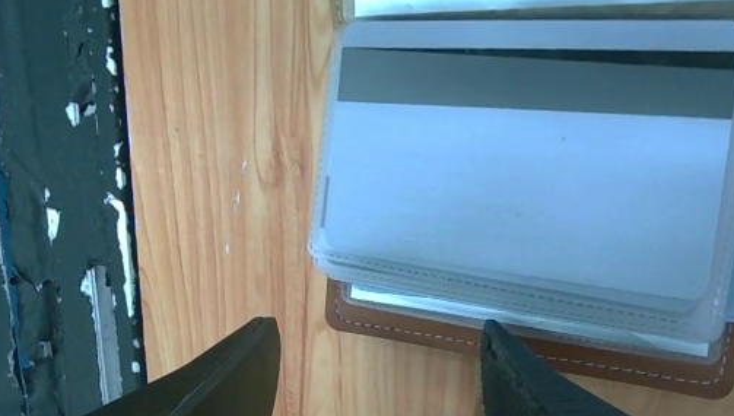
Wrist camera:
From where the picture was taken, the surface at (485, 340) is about 13.1 cm away.
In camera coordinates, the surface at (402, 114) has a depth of 14.7 cm.
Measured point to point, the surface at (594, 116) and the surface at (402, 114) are 4.3 cm apart.
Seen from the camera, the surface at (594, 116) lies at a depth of 12.9 cm.
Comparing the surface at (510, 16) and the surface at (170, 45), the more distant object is the surface at (170, 45).
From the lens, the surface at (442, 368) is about 17.6 cm away.
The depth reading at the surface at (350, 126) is 15.3 cm.
